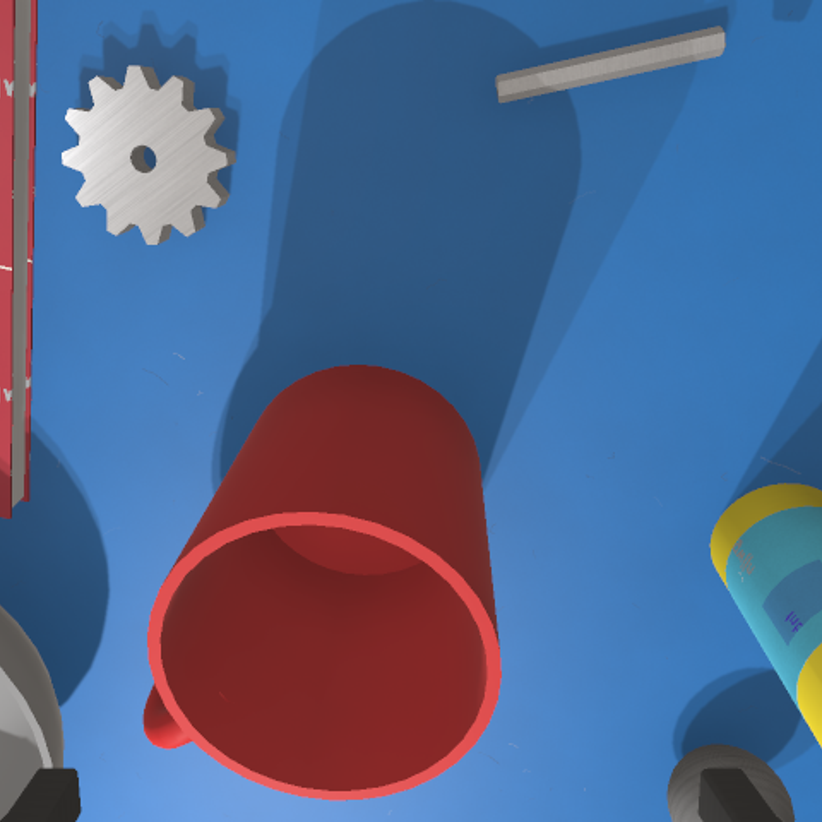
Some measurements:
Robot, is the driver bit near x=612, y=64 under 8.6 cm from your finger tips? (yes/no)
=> No.
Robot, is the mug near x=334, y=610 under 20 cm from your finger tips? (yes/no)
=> Yes.
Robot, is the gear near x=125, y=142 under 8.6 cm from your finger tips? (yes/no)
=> No.
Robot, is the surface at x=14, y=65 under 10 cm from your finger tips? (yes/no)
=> No.
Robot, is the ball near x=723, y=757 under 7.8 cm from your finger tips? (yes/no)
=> No.
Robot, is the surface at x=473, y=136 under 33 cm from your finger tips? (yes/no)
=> Yes.
